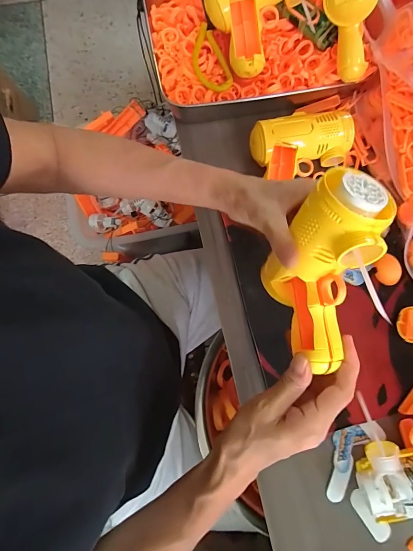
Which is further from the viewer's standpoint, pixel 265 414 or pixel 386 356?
pixel 386 356

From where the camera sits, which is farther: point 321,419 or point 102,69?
point 102,69

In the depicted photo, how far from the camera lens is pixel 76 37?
129.2 centimetres

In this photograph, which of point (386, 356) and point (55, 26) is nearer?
point (386, 356)

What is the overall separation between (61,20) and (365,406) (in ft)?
5.894

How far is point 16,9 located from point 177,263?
1606mm

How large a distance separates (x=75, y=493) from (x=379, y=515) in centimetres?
28.4

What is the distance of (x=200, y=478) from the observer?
0.276 meters

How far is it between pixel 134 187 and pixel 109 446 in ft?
0.765

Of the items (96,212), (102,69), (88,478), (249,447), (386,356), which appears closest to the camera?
(88,478)

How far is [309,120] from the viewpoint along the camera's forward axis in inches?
14.64

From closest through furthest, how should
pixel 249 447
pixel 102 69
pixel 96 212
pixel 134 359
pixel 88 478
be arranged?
pixel 88 478 → pixel 249 447 → pixel 134 359 → pixel 96 212 → pixel 102 69

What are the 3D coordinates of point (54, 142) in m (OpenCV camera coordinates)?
(-0.143, -0.129, 0.297)

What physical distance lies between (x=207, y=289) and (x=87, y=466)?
1.037ft

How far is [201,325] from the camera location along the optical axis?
1.724ft

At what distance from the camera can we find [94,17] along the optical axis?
1.334m

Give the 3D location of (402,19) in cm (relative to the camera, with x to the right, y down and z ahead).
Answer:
(23.5, -30.6, 33.1)

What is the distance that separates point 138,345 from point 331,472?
249 millimetres

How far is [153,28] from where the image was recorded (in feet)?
1.390

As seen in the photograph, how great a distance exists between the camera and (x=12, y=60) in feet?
4.262

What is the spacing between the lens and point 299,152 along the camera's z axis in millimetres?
388

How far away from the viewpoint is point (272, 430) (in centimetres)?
24.8

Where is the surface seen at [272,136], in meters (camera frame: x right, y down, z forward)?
(0.085, -0.178, 0.374)
